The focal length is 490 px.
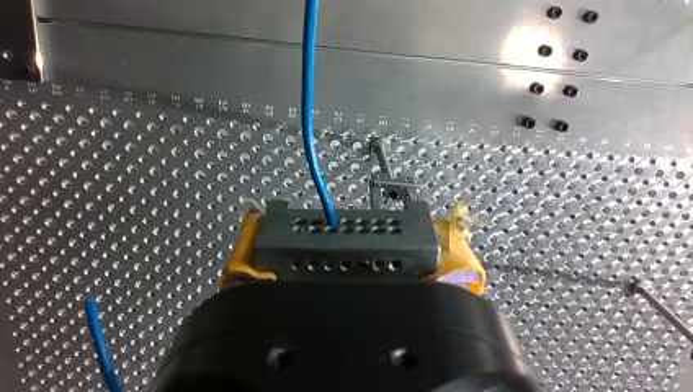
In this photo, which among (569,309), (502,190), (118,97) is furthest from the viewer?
(569,309)

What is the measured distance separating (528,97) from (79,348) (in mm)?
510

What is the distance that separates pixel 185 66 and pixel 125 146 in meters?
0.092

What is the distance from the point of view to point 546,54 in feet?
1.362

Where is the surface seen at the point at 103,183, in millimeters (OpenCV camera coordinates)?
(-220, -16, 448)

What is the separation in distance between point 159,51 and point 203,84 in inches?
1.72

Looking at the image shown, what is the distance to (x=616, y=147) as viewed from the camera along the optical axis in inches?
17.48

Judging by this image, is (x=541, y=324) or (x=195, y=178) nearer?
(x=195, y=178)

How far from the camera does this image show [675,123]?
0.436 m

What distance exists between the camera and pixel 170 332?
51.0cm

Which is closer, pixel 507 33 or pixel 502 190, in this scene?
pixel 507 33

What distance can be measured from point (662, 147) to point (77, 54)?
1.695 ft

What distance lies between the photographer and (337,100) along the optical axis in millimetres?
425

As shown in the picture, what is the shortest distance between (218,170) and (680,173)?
1.398ft

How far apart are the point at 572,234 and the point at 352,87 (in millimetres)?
256

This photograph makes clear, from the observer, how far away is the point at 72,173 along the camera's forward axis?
0.446m

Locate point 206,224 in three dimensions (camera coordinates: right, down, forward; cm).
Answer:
(-13.1, 2.2, 46.3)

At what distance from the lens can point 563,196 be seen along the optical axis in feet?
1.511

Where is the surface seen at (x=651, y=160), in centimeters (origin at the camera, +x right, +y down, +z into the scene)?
(28.0, -3.7, 45.0)

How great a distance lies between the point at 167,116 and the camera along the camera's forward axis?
16.86 inches

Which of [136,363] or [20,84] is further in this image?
[136,363]

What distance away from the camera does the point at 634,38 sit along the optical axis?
409 mm

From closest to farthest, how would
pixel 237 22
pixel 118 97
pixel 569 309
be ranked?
pixel 237 22 → pixel 118 97 → pixel 569 309
